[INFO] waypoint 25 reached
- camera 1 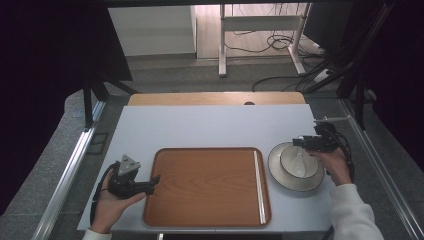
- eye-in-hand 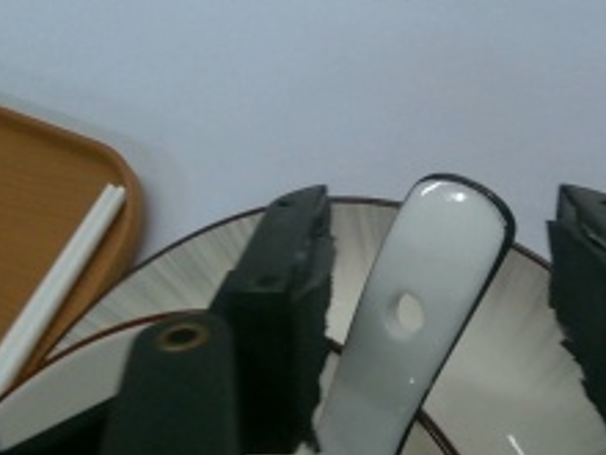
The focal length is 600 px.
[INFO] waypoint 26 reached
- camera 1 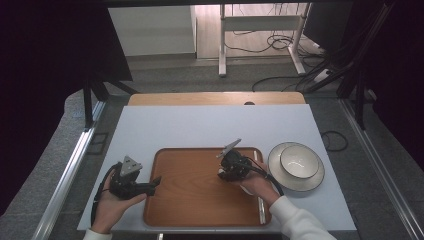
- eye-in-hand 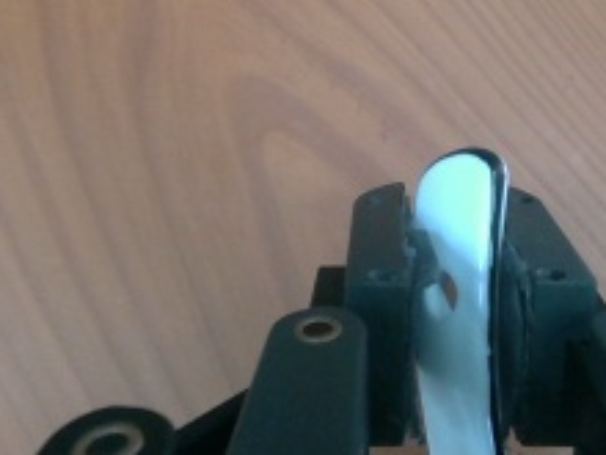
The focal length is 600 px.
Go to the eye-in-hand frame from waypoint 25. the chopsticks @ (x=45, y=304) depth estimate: 0.212 m
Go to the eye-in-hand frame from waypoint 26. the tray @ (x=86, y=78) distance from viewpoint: 0.147 m
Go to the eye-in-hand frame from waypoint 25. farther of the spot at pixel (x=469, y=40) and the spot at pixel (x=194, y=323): The spot at pixel (x=469, y=40)
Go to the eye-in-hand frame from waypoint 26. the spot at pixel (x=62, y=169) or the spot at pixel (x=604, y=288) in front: The spot at pixel (x=604, y=288)
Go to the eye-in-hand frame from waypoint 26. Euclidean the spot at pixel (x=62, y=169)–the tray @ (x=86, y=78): 0.022 m
